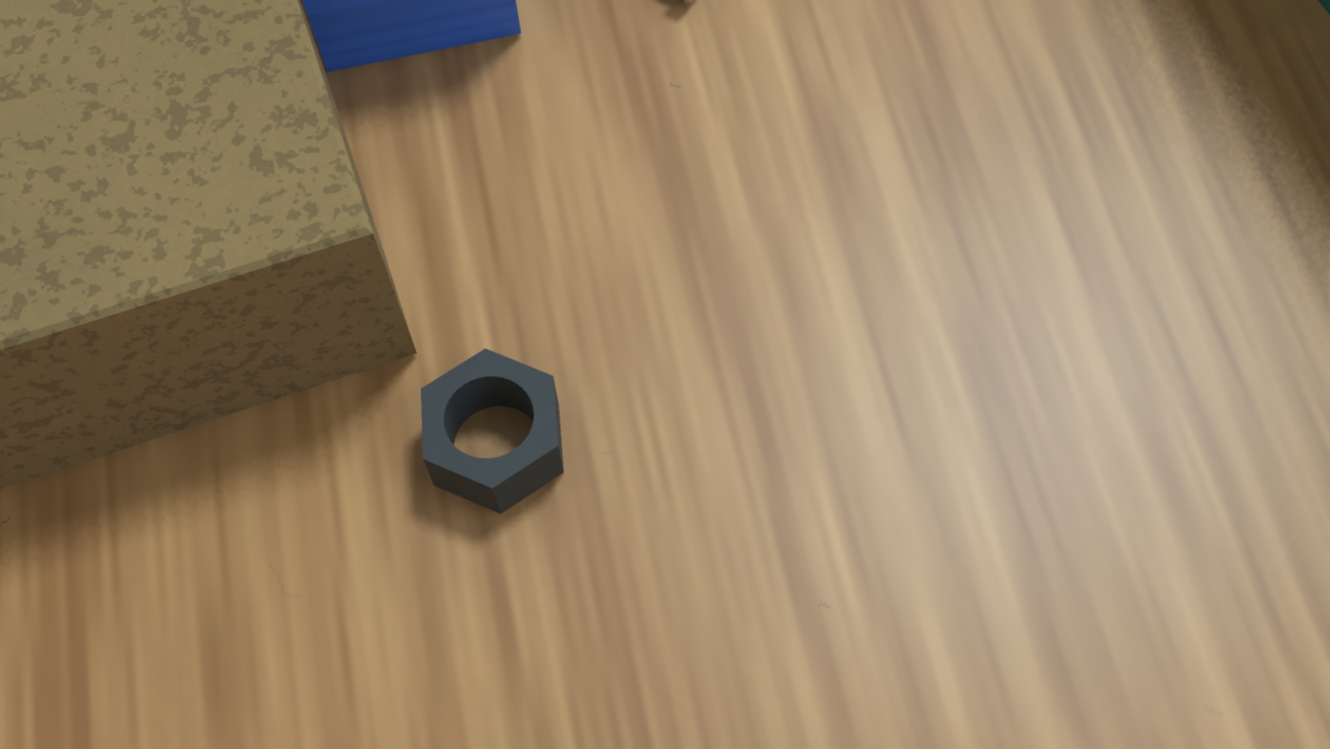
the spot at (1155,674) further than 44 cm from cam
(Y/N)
N

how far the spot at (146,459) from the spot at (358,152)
around 6.1 cm

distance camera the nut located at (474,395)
around 22.5 cm

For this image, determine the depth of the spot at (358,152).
around 25.1 cm

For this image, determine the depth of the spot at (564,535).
around 22.1 cm

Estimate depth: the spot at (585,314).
around 23.7 cm

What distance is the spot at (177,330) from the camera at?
around 20.6 cm

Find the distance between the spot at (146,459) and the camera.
around 22.7 cm

